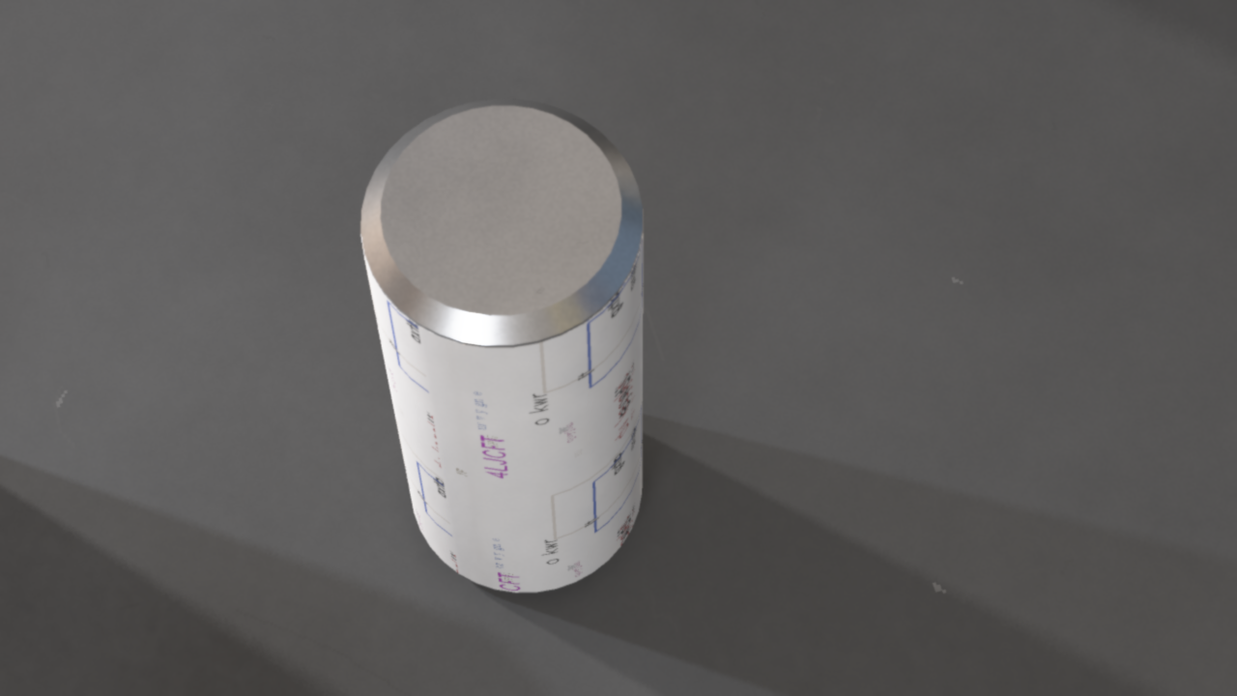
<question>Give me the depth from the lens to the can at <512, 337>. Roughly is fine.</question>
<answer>19 inches.</answer>
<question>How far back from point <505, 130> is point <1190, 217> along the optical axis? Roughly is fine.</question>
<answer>6 inches.</answer>
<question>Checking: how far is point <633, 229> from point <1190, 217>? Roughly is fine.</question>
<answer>8 inches.</answer>
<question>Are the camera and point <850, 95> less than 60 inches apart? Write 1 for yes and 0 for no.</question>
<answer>1</answer>
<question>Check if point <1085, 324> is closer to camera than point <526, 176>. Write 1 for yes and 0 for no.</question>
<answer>0</answer>
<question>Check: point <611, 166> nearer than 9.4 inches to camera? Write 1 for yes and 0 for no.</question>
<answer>0</answer>
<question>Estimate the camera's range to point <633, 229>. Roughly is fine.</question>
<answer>19 inches.</answer>
